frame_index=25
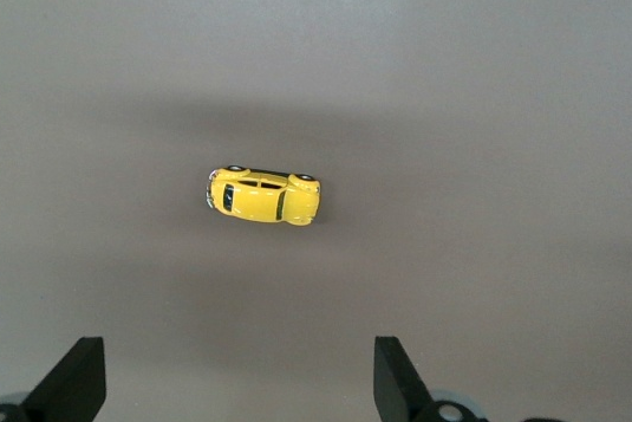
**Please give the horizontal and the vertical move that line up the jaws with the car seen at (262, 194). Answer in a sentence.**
Shift 0.4 cm right and 2.0 cm up.

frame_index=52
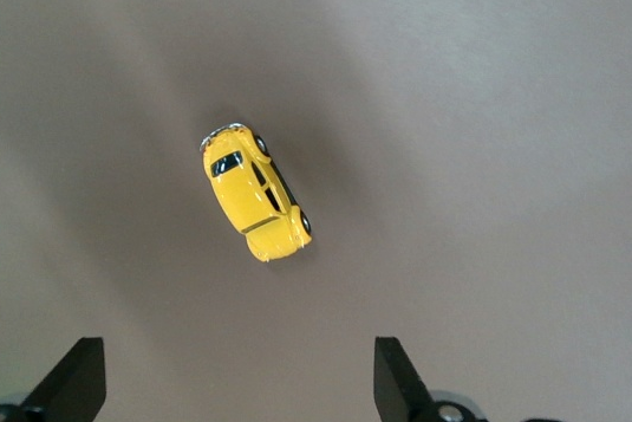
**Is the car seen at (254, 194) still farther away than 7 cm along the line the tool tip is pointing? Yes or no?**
Yes.

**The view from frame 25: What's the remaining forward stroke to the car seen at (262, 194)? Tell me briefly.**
Estimated 25.9 cm.

